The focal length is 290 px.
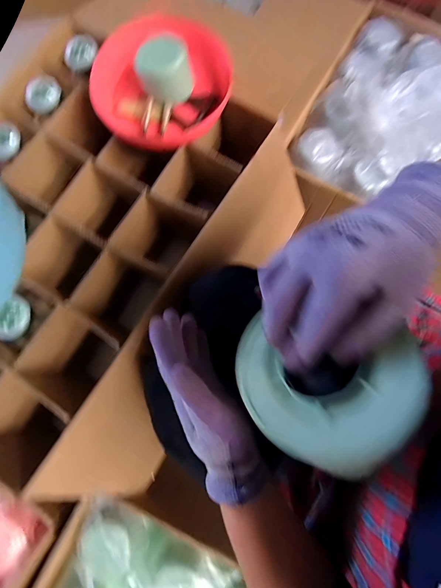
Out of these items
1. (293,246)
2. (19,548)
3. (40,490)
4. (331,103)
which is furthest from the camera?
(331,103)

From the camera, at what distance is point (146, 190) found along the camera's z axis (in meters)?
0.49

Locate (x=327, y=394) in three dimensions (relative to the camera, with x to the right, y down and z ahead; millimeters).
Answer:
(77, 72, 211)

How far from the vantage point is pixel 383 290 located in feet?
0.60

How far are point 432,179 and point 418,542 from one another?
238 millimetres

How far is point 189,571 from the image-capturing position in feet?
1.54

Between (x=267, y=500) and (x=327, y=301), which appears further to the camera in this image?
(x=267, y=500)

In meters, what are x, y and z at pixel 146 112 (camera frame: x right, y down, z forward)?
(-0.129, -0.317, 0.511)

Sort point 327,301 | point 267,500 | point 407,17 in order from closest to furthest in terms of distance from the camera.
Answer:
point 327,301, point 267,500, point 407,17

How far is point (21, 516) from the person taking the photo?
0.49m

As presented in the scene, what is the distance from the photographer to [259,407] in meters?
0.22

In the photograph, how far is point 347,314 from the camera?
7.41 inches

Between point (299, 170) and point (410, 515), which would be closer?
point (410, 515)

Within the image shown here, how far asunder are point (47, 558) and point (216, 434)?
1.676 ft

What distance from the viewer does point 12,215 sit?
42.6cm

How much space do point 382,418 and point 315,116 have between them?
2.584 ft

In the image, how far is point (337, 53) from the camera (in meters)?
0.89

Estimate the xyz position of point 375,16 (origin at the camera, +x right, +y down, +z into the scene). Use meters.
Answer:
(0.439, -0.784, 0.829)

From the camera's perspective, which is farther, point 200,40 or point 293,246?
point 200,40

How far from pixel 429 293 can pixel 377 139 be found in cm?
43.8

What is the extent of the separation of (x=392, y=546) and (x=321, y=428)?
92mm

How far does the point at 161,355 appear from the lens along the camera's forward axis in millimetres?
273

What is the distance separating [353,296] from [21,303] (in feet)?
1.55
